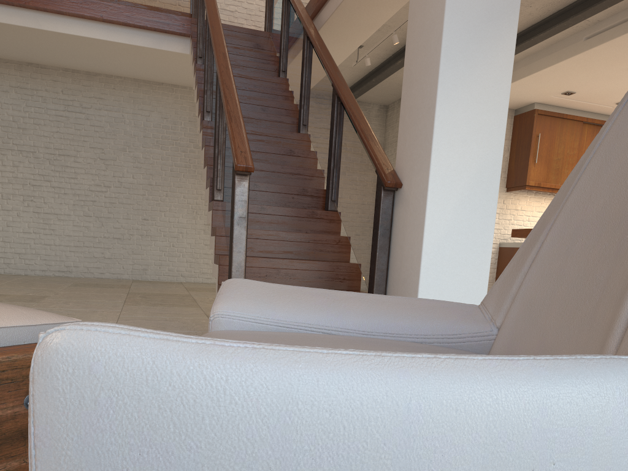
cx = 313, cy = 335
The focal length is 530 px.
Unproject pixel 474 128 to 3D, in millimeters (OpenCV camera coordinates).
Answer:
(878, -1128, 2917)

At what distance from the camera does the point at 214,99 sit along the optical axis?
4315 millimetres

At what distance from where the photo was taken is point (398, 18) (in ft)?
18.2

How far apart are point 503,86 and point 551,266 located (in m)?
2.35

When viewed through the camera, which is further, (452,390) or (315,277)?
(315,277)

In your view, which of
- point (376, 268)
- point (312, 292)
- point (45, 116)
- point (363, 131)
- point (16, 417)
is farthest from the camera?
point (45, 116)

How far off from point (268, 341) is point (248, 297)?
0.28 meters

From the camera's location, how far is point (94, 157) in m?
7.63

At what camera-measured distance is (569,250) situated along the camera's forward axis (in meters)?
0.98

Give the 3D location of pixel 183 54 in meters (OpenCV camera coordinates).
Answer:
(-1.60, -3.42, 6.52)

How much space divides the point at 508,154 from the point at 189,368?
8.39m

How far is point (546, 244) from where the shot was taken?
1055 millimetres

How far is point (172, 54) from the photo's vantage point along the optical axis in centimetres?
652

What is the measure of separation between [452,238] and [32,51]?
6.51m

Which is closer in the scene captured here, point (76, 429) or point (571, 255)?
point (76, 429)

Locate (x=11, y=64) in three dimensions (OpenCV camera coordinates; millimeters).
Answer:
(-4051, -3620, 7156)

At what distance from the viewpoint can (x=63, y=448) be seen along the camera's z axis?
43 centimetres

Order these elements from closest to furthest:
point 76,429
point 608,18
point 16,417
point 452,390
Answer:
point 76,429 → point 452,390 → point 16,417 → point 608,18

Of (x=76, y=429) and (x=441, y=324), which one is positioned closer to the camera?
(x=76, y=429)

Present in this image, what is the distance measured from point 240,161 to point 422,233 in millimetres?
1075

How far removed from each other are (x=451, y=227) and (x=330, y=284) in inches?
40.0

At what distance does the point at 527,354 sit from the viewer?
1003mm

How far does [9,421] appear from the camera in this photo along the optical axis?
1.10m
